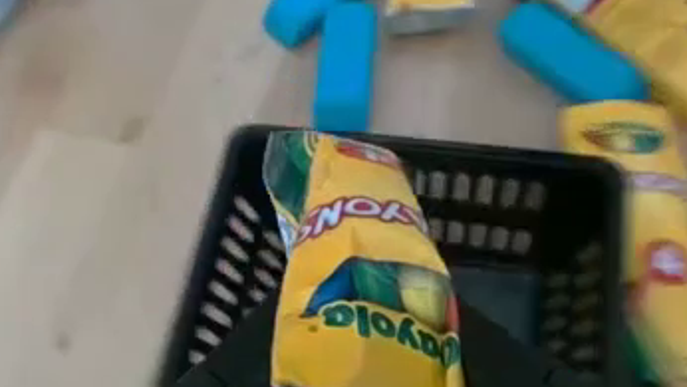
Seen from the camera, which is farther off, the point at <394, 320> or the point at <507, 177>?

The point at <507, 177> is further away.

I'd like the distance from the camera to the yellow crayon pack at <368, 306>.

Its depth is about 79 mm.

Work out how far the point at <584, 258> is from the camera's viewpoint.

The camera is 188 mm from the point at <584, 258>.

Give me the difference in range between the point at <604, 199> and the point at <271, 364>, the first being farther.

107 mm farther.

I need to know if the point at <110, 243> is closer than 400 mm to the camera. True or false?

true

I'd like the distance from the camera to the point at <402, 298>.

About 81 mm.

